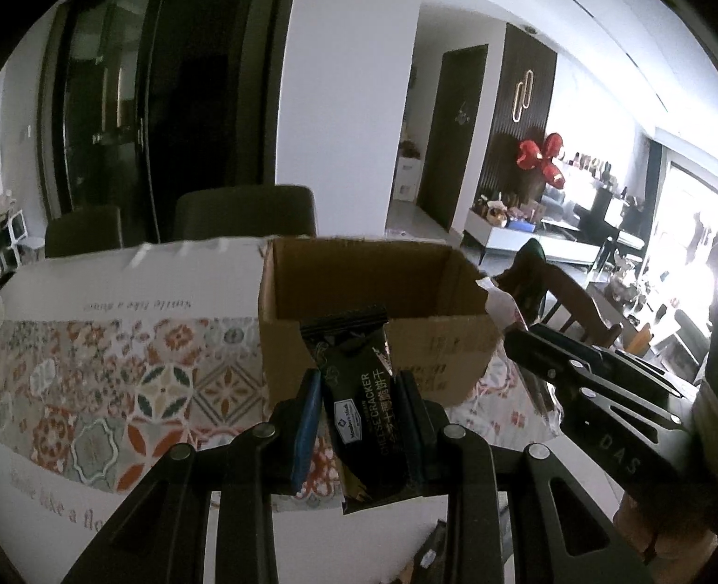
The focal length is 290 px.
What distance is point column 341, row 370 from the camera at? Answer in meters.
Looks like 0.119 meters.
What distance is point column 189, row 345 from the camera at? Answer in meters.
Looks like 0.352 meters.
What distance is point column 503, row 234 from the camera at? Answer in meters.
Looks like 2.158 meters.
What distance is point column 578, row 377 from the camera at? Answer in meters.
Looks like 0.095 meters.
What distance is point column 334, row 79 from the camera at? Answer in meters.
Looks like 1.034 meters.
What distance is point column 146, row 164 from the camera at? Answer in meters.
Looks like 1.095 meters.
